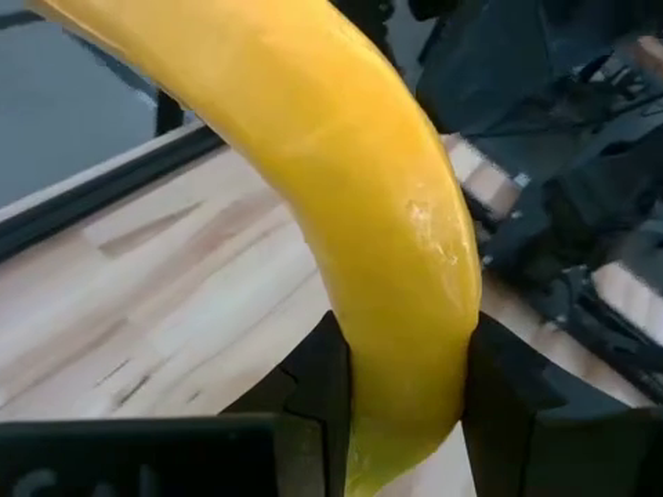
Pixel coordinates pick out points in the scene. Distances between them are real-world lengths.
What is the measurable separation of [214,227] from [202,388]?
0.160 meters

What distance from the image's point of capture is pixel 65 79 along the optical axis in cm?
161.1

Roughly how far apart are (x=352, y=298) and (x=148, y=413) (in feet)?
1.014

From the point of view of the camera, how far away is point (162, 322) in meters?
0.377

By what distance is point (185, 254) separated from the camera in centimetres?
42.0

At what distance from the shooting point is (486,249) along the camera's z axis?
53.3 cm

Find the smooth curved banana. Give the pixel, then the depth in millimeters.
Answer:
(350, 207), 76 millimeters

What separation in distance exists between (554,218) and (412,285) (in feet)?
1.517

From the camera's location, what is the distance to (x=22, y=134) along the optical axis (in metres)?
1.424

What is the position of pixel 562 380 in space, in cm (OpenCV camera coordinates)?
(3.6, 2.0, 6.7)

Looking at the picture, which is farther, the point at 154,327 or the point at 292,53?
the point at 154,327

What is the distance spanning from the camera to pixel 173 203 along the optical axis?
44.7 centimetres

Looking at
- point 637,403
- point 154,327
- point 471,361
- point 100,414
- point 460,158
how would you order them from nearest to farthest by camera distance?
point 471,361 < point 100,414 < point 154,327 < point 637,403 < point 460,158

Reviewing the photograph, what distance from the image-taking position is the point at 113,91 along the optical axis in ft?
5.406

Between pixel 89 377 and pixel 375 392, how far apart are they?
31.6cm

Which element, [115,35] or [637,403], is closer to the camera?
[115,35]

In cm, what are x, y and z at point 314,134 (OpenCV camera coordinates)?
(-0.3, -1.8, 7.2)

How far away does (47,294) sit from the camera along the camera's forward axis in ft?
1.180
